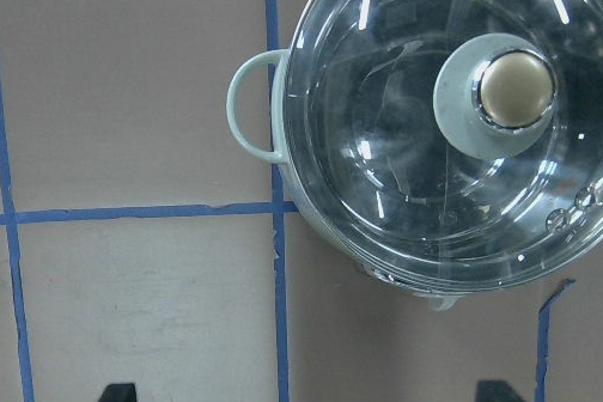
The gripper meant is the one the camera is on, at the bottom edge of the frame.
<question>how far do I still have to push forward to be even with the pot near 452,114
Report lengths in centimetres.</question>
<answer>That'd be 17.5 cm.</answer>
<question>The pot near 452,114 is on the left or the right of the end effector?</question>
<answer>My answer: right.</answer>
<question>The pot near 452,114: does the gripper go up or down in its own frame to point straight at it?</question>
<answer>The gripper should go up.</answer>
